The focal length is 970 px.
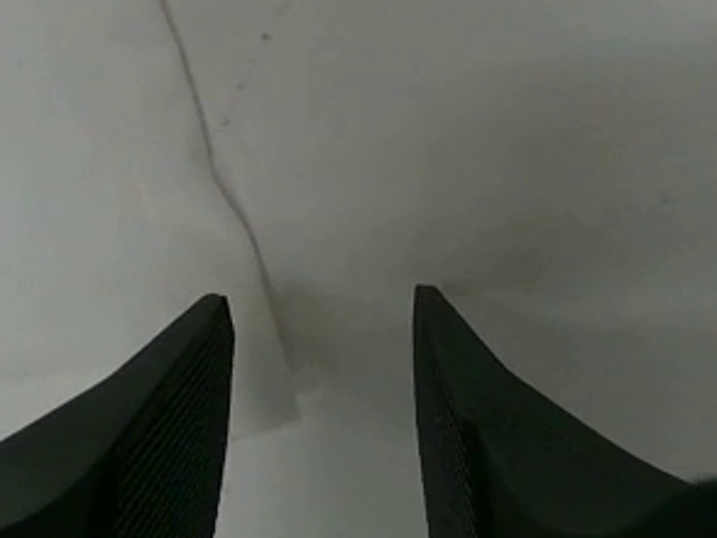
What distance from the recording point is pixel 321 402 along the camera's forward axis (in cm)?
17.2

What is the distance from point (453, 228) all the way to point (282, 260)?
0.106ft

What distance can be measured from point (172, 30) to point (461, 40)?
0.05 meters

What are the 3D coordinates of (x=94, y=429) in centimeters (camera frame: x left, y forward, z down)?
(2.6, 9.4, 1.5)

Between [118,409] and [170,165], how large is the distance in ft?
0.26

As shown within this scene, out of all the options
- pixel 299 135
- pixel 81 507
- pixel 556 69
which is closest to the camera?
pixel 81 507

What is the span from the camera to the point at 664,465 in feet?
0.48

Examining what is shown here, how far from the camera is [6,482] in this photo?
0.265 feet

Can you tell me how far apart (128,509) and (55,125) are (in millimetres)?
108

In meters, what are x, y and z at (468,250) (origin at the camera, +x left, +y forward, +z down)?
(-0.017, 0.150, -0.003)

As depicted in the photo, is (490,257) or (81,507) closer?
(81,507)

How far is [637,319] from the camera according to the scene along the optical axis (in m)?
0.14

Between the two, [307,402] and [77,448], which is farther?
[307,402]

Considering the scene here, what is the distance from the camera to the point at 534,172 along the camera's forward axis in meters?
0.14

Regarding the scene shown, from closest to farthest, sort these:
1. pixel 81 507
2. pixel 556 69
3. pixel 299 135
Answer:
pixel 81 507 → pixel 556 69 → pixel 299 135

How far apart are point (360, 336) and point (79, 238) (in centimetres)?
6.1

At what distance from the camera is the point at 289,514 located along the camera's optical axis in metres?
0.18

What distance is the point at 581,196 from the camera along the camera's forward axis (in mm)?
139

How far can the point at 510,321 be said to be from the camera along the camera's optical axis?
0.15 m

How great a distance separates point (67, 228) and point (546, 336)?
95 mm

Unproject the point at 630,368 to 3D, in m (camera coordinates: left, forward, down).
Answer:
(-0.040, 0.144, 0.014)

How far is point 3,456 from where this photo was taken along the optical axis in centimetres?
8.8

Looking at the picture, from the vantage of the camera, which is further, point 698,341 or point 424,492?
point 424,492
